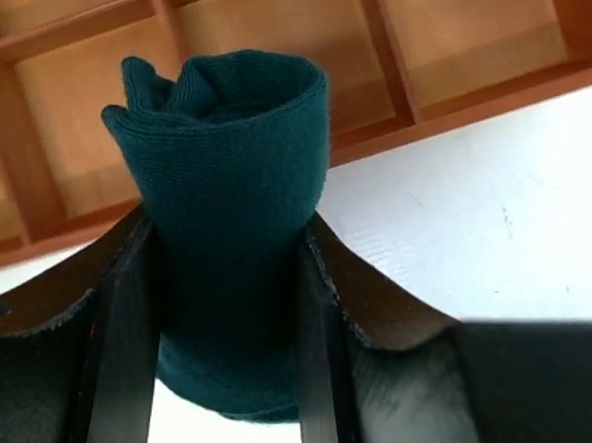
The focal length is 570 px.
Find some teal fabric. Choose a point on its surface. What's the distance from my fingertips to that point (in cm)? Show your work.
Where the fingertips would meet: at (231, 211), depth ≈ 14.9 cm
Teal fabric: at (222, 143), depth ≈ 10.8 cm
Forward = object depth - fingertip depth = 10.8 - 14.9 = -4.1 cm
Right of the fingertips ≈ 0.0 cm
Down from the fingertips ≈ -1.8 cm
Total distance = √(forward² + right² + down²) = √((-4.1)² + 0.0² + (-1.8)²) = 4.5 cm
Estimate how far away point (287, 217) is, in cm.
12.1
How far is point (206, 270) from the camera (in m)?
0.122
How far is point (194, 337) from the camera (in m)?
0.131
